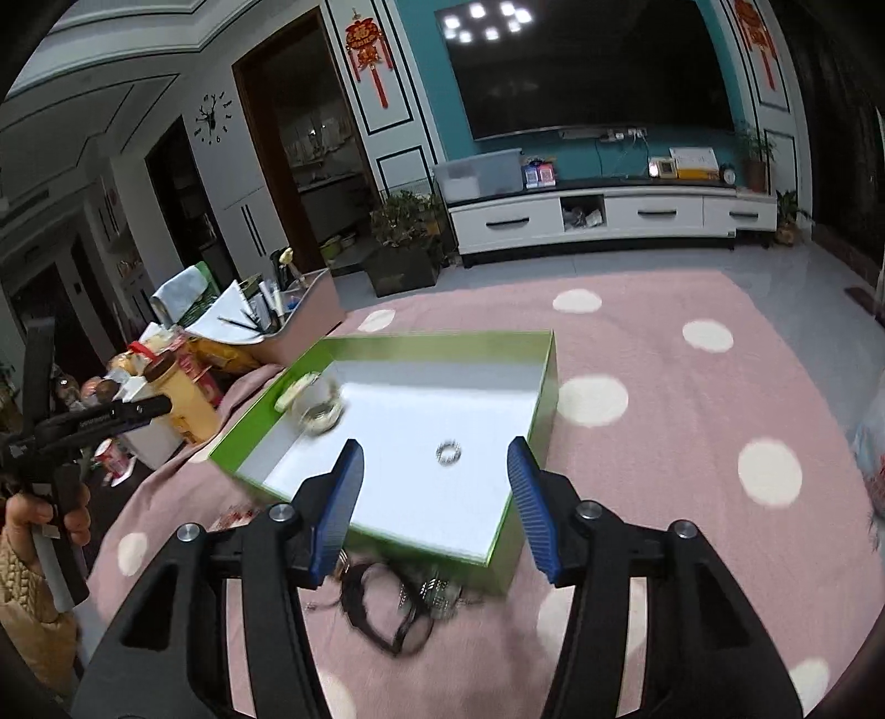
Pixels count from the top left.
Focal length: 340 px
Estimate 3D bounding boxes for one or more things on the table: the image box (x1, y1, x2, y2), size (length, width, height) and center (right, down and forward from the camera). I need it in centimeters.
black hair tie: [341, 562, 434, 657], [6.9, 5.5, 2.7], [-3.7, 16.3, 17.9] cm

